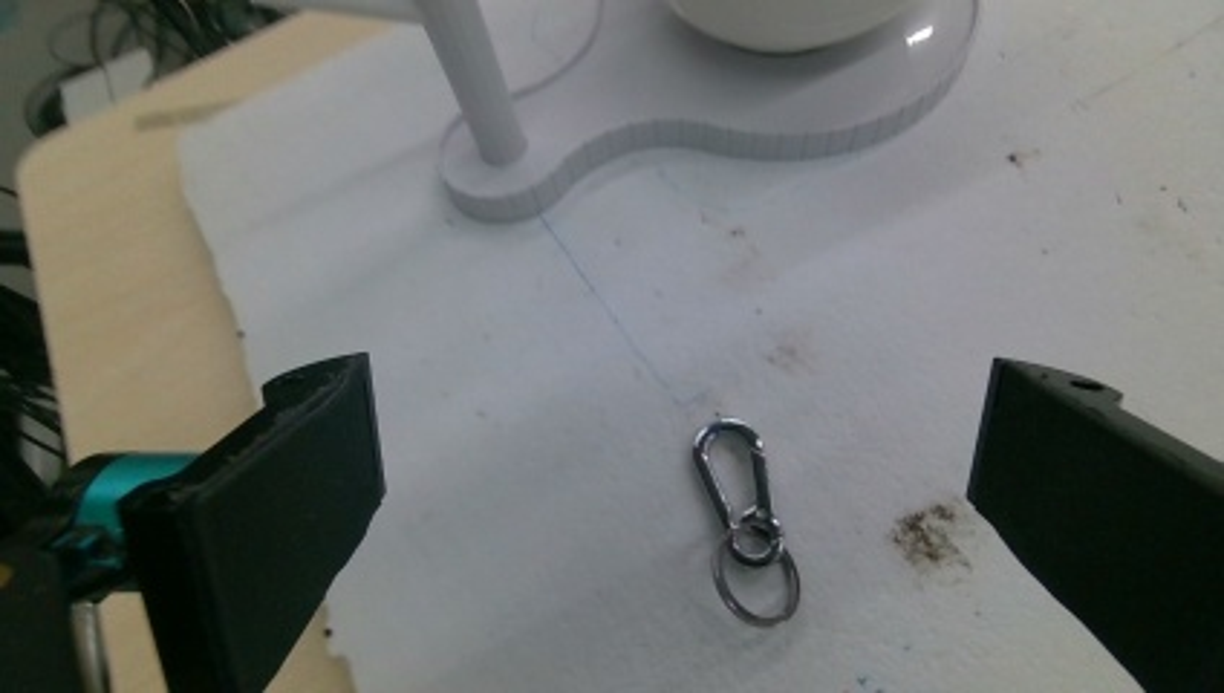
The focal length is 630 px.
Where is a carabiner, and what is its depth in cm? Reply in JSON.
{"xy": [754, 521], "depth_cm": 19.6}
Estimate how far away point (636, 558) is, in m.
0.200
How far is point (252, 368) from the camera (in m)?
0.248
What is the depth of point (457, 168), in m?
0.263
